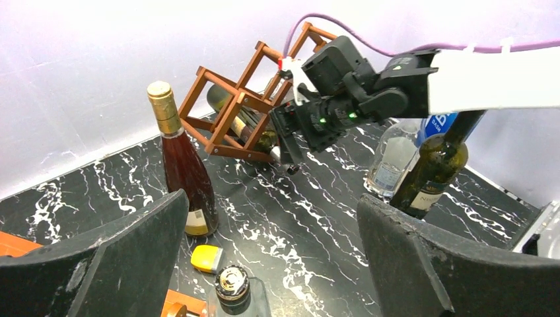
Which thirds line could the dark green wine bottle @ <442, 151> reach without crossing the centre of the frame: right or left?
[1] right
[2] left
1

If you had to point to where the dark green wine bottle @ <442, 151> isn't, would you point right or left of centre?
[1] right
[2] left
2

